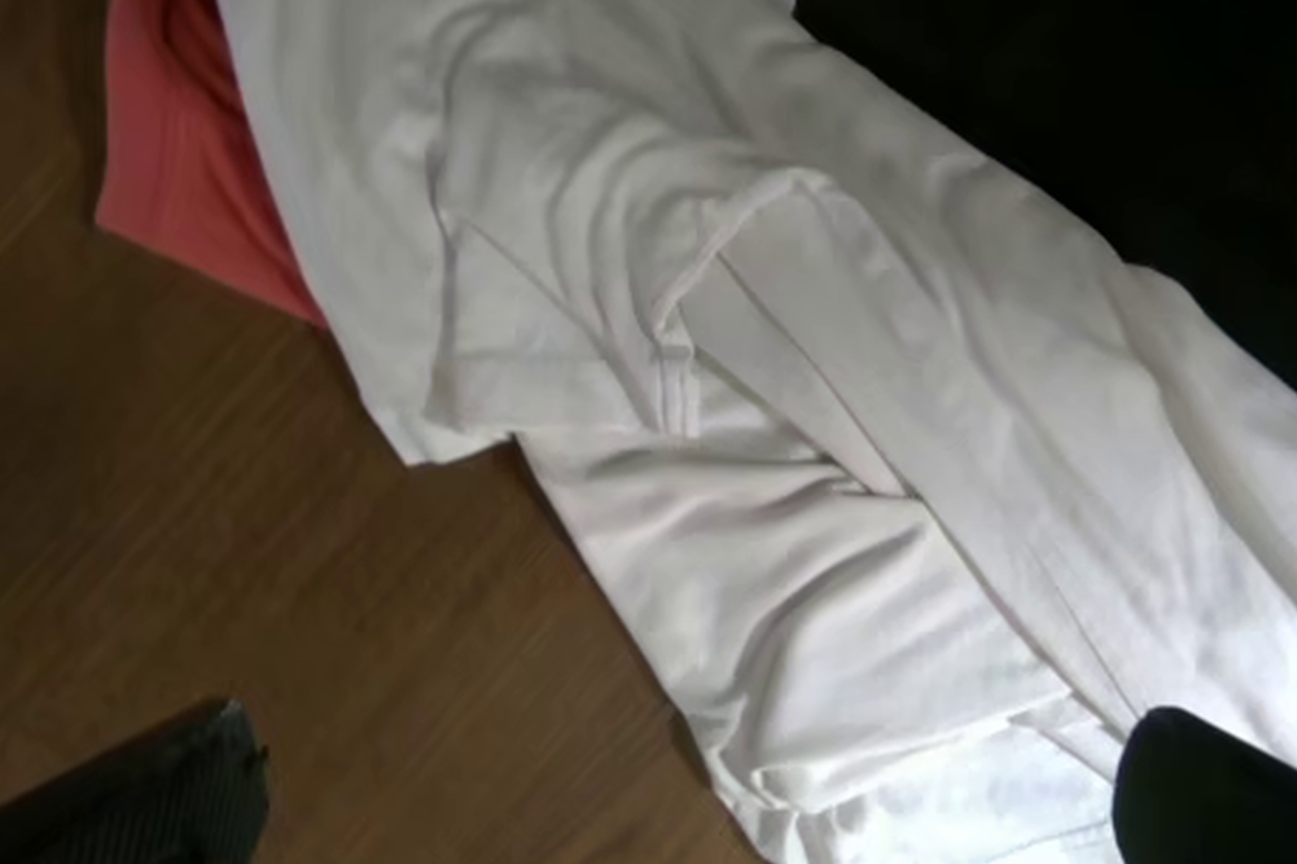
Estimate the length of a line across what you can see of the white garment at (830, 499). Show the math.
Physical span ~ 19.9 cm
Edges: (675, 699), (1057, 210)
Apparent span = sqrt((1057 - 675)**2 + (699 - 210)**2) = 621 px
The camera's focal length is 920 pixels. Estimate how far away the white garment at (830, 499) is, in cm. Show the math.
Depth = focal length * physical span / apparent span = 920 * 19.9 / 621 = 29.5 cm
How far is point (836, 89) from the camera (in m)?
0.302
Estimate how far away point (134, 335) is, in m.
0.294
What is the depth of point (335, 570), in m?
0.294
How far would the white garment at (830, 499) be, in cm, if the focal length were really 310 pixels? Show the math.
Depth = focal length * physical span / apparent span = 310 * 19.9 / 621 = 9.9 cm
